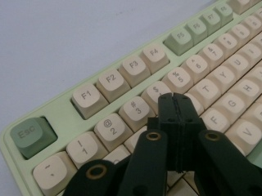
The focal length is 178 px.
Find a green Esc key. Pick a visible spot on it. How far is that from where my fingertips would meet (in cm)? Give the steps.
Where the fingertips would meet: at (169, 110), depth ≈ 11.4 cm
Green Esc key: at (33, 135), depth ≈ 9.9 cm
Forward = object depth − fingertip depth = 9.9 − 11.4 = -1.5 cm
Right of the fingertips ≈ -7.7 cm
Down from the fingertips ≈ 1.3 cm
Distance = √(forward² + right² + down²) = √((-1.5)² + (-7.7)² + 1.3²) = 8.0 cm
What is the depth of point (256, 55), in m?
0.142
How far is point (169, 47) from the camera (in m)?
0.147
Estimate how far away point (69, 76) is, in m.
0.168
